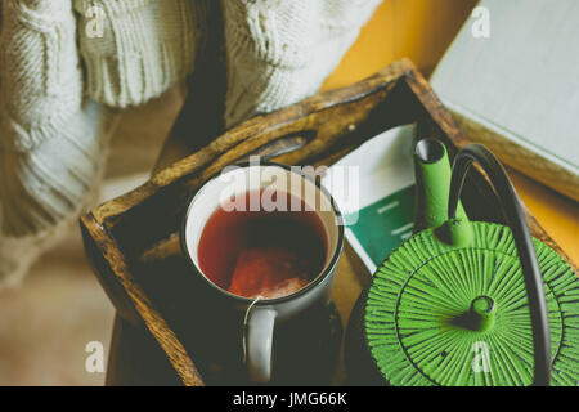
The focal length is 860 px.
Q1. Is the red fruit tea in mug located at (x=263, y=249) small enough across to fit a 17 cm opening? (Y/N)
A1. Y

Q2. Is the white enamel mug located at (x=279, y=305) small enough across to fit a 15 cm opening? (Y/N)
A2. Y

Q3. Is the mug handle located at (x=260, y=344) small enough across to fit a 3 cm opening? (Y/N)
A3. Y

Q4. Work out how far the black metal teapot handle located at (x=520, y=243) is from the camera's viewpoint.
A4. It's 0.380 m away.

